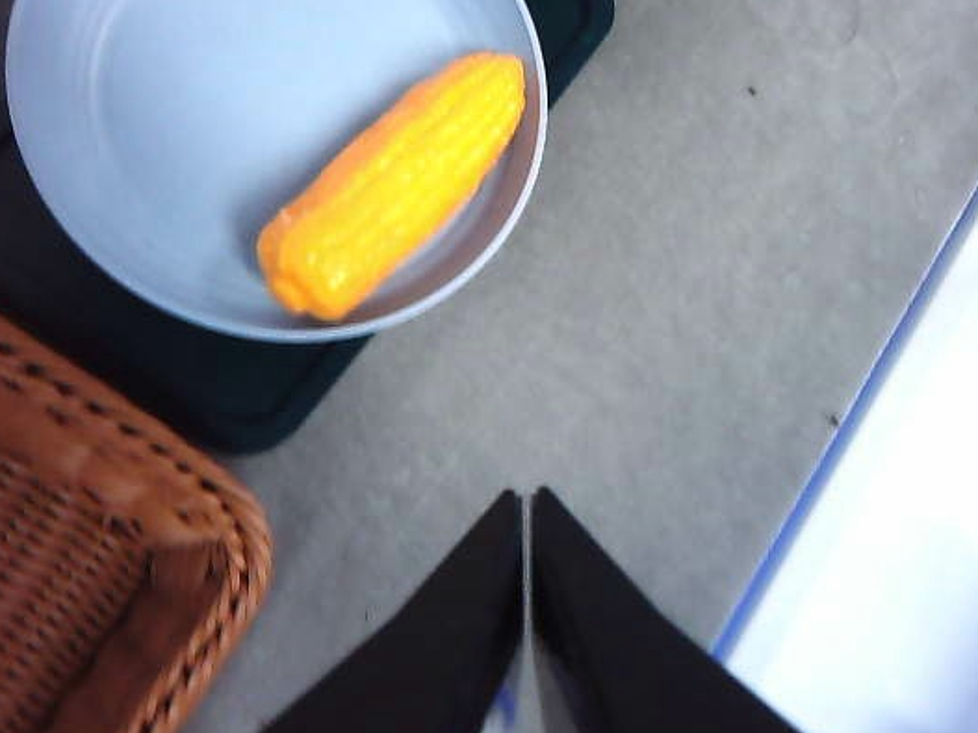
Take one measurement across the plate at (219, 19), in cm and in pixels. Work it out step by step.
Physical size ~ 20.0 cm
Edges: (10, 102), (544, 102)
Apparent size = 544 - 10 = 534 px
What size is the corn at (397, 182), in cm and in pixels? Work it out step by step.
Physical size ~ 13.9 cm
Edges: (278, 299), (520, 63)
Apparent size = sqrt((520 - 278)**2 + (299 - 63)**2) = 338 px
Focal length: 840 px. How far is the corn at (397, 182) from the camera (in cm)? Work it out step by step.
Depth = focal length * physical size / apparent size = 840 * 13.9 / 338 = 34.5 cm
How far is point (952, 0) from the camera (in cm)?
46.1
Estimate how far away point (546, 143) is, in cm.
38.9
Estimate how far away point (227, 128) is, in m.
0.348
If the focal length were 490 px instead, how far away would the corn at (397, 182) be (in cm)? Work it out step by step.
Depth = focal length * physical size / apparent size = 490 * 13.9 / 338 = 20.2 cm
